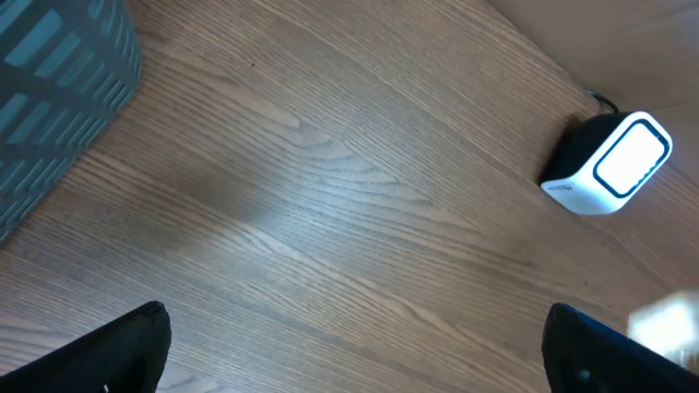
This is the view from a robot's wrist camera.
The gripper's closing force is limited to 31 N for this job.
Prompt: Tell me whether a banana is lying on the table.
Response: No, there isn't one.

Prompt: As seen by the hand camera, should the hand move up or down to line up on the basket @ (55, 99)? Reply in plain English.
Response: Camera frame says up.

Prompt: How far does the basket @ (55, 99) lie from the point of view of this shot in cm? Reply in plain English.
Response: 19.4 cm.

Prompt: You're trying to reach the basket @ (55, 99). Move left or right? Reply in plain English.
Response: For the basket @ (55, 99), it's left.

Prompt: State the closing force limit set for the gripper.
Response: 31 N

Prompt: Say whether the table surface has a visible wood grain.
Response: Yes, it does.

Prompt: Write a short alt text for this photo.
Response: A wrist-camera view of a wooden tabletop with a slatted basket at one side and a small white-and-black device at the other.

